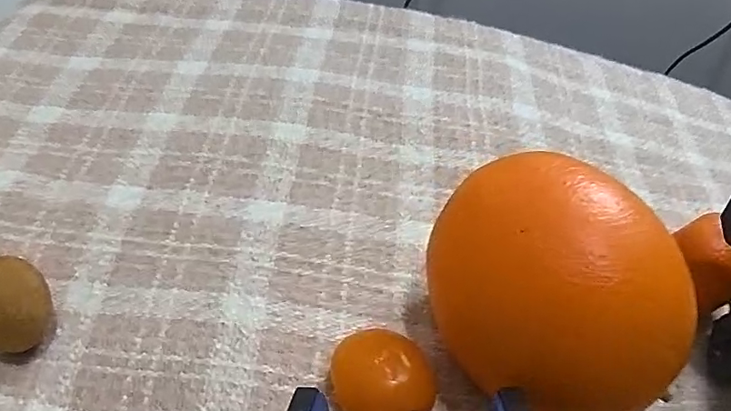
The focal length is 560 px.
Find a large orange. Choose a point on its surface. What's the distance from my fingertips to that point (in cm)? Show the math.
Where the fingertips would meet: at (408, 407), depth: about 13.1 cm
Large orange: at (558, 285), depth: about 11.6 cm
Ahead = object depth - fingertip depth = 11.6 - 13.1 = -1.5 cm
Right of the fingertips: about 3.2 cm
Down from the fingertips: about -3.0 cm
Total distance = sqrt(ahead^2 + right^2 + down^2) = sqrt((-1.5)^2 + 3.2^2 + (-3.0)^2) = 4.6 cm
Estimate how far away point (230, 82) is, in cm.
21.0
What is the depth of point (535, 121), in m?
0.236
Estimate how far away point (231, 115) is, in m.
0.198
